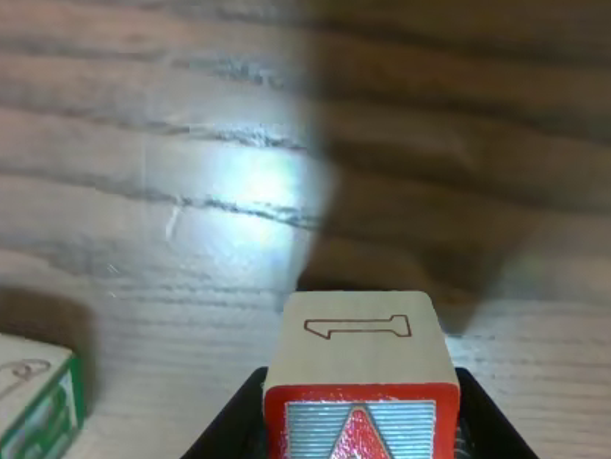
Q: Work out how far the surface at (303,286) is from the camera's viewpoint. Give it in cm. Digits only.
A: 10
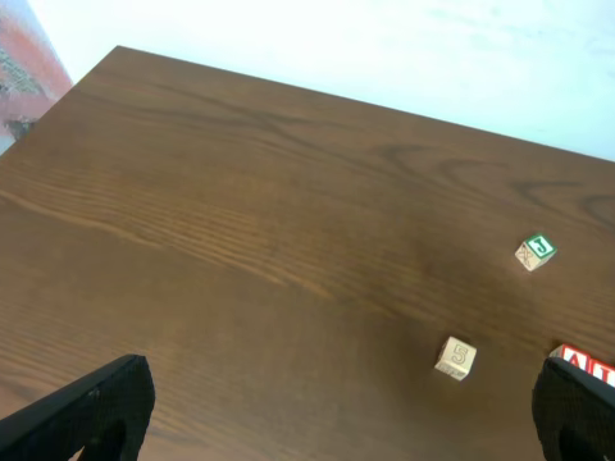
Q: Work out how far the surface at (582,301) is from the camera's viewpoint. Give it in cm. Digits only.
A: 47
